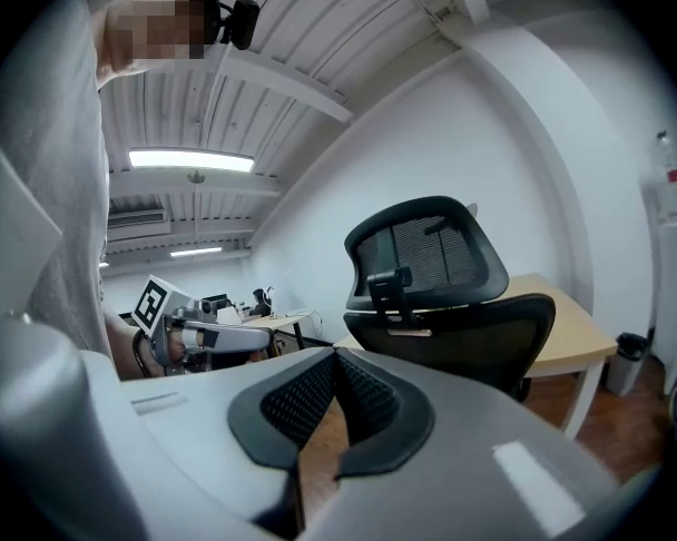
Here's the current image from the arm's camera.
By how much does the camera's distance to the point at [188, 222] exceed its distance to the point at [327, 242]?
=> about 2.1 feet
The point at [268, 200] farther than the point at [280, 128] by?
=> about 4.4 feet
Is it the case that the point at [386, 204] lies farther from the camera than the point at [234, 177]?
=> no
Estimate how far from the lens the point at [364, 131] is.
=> about 4.7 feet
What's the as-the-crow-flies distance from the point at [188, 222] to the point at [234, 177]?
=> about 5.8 feet
